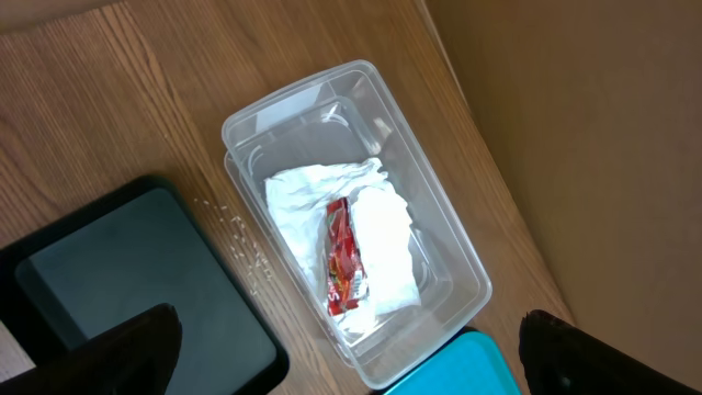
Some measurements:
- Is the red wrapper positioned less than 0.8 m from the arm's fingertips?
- Yes.
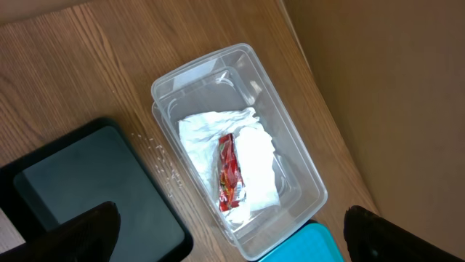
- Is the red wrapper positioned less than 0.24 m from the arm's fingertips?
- No.
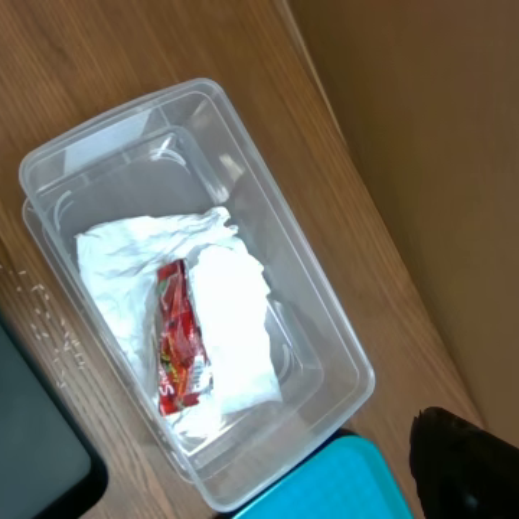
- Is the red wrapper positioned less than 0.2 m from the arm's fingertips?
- No.
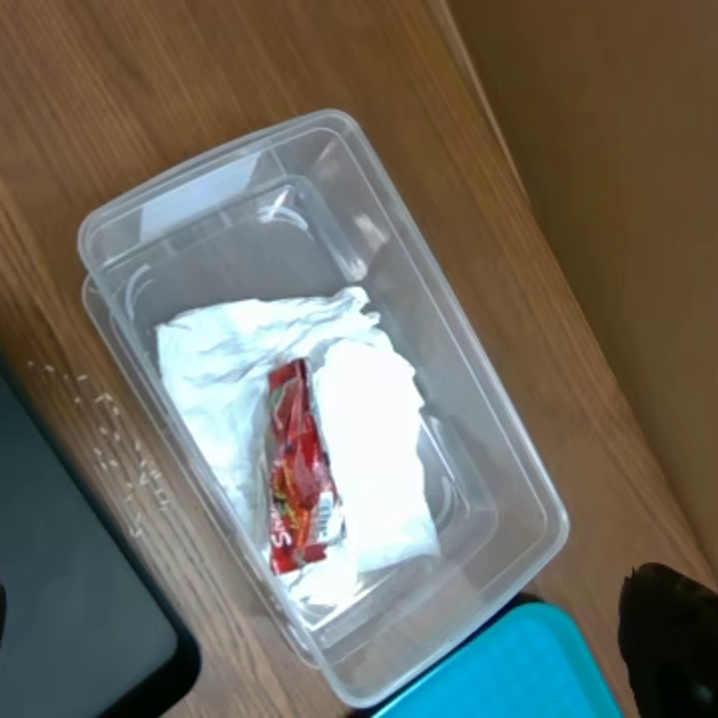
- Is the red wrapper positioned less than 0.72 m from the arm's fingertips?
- Yes.
